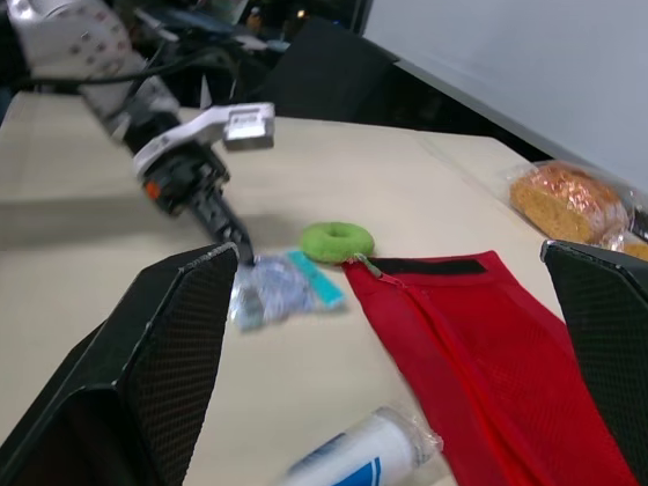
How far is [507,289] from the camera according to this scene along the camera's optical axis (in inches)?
17.28

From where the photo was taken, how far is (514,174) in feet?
2.266

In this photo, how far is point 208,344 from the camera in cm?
8.5

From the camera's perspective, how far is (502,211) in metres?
0.632

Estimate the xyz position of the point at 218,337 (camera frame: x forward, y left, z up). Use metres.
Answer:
(0.092, 0.021, -0.019)

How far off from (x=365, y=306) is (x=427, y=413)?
0.105 metres

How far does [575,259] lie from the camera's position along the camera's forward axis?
0.087m

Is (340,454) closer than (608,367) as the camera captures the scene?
No

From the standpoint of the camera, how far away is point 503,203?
0.657m

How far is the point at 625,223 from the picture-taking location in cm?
56.0

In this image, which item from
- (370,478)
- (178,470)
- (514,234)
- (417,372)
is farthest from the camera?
(514,234)

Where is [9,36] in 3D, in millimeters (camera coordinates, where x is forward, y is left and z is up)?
(292, 199, 131)

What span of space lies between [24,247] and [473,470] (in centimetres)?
35.4

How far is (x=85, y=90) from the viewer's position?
1.133 feet

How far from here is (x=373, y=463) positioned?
0.767 ft

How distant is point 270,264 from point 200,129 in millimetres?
123

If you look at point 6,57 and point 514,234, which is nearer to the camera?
point 6,57

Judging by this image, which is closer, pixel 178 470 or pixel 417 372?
pixel 178 470

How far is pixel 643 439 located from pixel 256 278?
1.044 ft

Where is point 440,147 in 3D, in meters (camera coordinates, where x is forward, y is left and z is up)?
(0.793, -0.207, 0.170)

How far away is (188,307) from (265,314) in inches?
11.32

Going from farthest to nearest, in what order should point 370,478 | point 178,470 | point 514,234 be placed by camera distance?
point 514,234 > point 370,478 > point 178,470

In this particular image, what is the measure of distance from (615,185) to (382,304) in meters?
0.442
